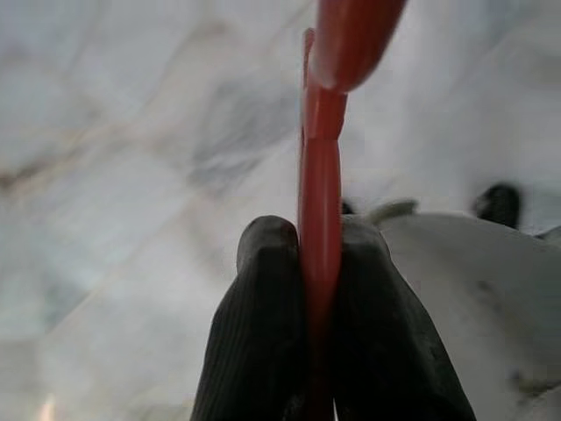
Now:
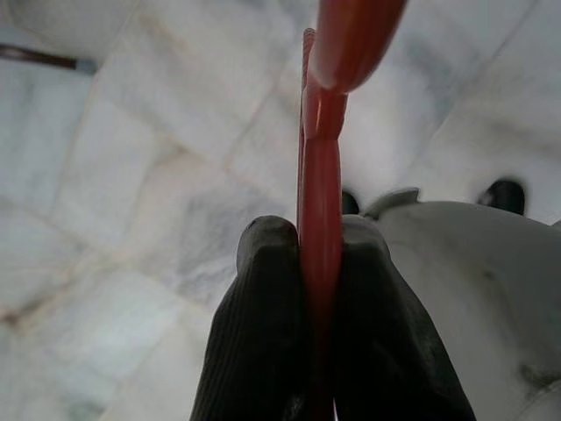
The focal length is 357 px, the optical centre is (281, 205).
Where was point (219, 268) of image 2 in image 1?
[236, 162]
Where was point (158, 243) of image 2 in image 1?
[179, 124]
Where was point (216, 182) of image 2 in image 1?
[252, 71]
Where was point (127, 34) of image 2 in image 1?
out of view
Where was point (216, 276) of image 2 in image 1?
[231, 170]
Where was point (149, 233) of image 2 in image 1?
[171, 112]
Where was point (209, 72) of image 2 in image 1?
out of view
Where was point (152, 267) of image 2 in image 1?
[167, 149]
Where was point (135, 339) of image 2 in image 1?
[133, 225]
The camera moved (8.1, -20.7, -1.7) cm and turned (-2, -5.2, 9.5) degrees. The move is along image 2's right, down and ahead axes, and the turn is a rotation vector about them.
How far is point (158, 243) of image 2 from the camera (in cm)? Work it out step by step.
In image 1: (179, 124)
Lens distortion: small
Corrected for the turn = (179, 124) rotated by (2, 5.2, -9.5) degrees = (200, 128)
Disparity in y = 128 - 243 = -115 px
Pixels from centre = 128 - 205 = -77 px
Depth = (focal length * move down - pixels from centre * move ahead) / disparity = (357 * (-20.7) - (-77) * (-1.7)) / (-115) = (-7389.9 - 130.9) / (-115) = -7520.8 / (-115) = 65.4 cm
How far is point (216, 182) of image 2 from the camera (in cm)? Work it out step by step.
In image 1: (252, 71)
Lens distortion: small
Corrected for the turn = (252, 71) rotated by (2, 5.2, -9.5) degrees = (261, 62)
Disparity in y = 62 - 182 = -120 px
Pixels from centre = 62 - 205 = -143 px
Depth = (focal length * move down - pixels from centre * move ahead) / disparity = (357 * (-20.7) - (-143) * (-1.7)) / (-120) = (-7389.9 - 243.1) / (-120) = -7633 / (-120) = 63.6 cm
